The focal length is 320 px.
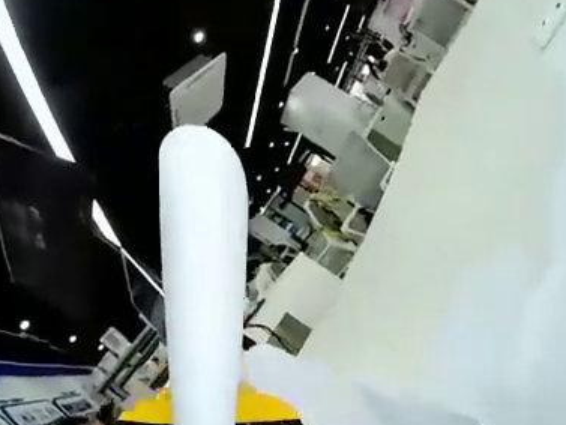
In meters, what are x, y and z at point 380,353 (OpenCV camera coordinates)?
(0.088, 0.114, 0.240)

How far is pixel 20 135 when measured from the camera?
1726mm

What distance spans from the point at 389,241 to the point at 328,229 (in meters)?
2.012

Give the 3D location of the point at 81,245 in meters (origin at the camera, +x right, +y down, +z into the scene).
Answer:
(-0.492, 0.074, 0.663)

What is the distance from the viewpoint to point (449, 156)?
38.0cm

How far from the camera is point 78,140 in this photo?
2319mm

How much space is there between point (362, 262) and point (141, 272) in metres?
0.425

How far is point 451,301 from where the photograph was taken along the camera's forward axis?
197 millimetres

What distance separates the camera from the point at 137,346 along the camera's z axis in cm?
393.5

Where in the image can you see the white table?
[508, 259]

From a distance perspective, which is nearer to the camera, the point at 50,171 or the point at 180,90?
the point at 50,171

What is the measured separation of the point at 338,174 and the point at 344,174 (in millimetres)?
58

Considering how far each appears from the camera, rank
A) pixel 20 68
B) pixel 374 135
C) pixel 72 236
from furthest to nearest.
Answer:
pixel 374 135 > pixel 20 68 > pixel 72 236

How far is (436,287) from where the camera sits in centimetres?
23.0

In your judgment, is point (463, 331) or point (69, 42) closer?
point (463, 331)

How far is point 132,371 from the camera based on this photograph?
3914 mm

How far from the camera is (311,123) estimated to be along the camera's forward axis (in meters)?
6.877

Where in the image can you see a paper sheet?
(203, 334)

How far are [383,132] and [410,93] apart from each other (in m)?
0.579
